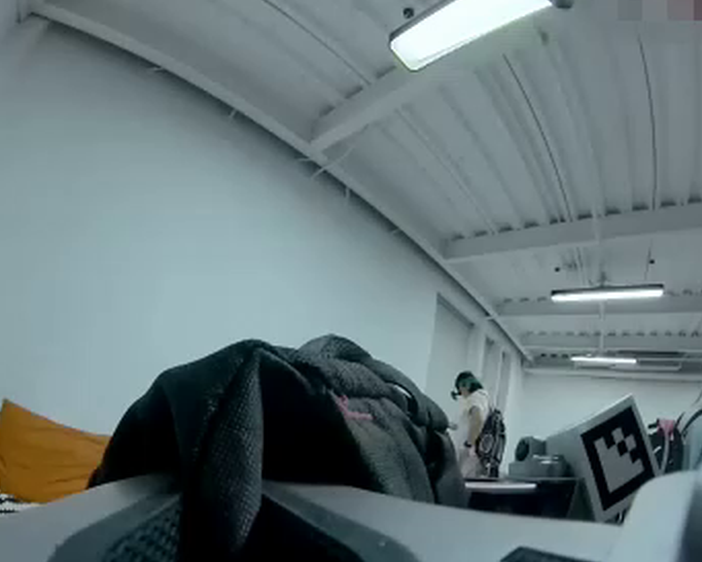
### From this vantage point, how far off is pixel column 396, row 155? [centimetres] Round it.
218 centimetres

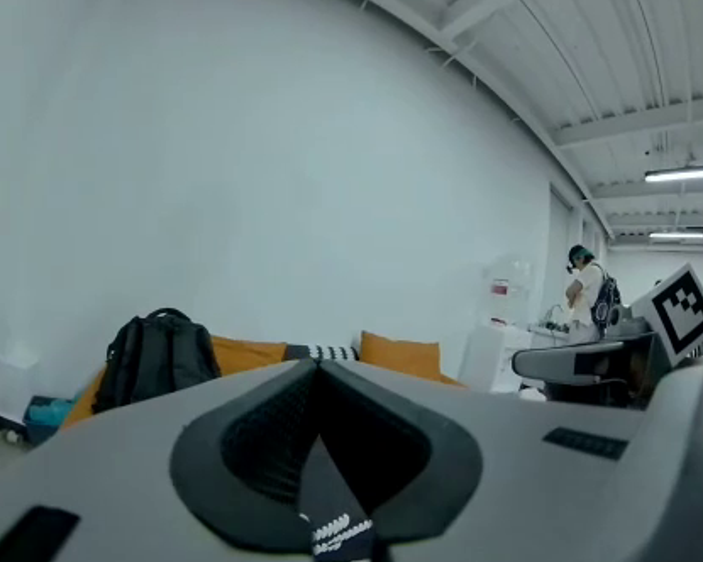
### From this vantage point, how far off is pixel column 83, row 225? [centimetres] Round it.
62 centimetres

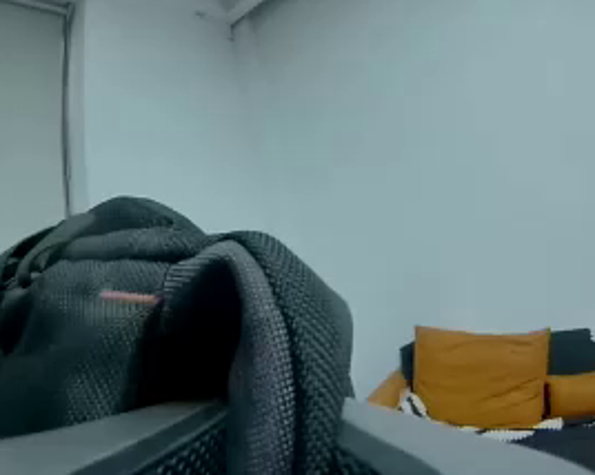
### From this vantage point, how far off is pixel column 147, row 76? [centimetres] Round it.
135 centimetres

